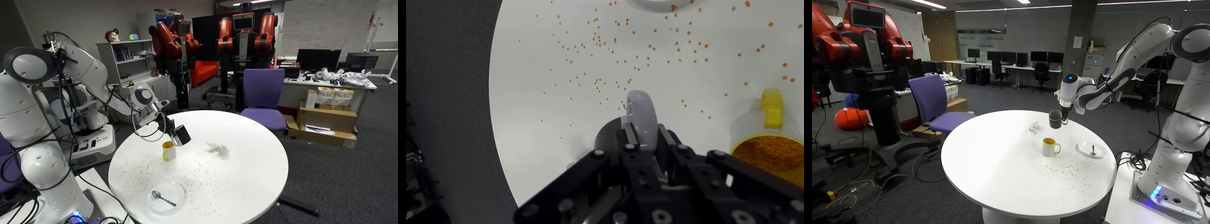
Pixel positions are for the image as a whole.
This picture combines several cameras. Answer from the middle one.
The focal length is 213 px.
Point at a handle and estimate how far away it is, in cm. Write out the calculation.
Pixel: (643, 115)
Endpoints: (626, 120), (657, 120)
Size in pixels = 657 − 626 = 31 px
Actual size ≈ 2.4 cm
Distance = focal length × actual size ÷ size in pixels = 213 × 2.4 ÷ 31 = 16.5 cm
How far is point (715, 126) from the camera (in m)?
0.343
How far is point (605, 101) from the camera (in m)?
0.440
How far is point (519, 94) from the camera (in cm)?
58.3
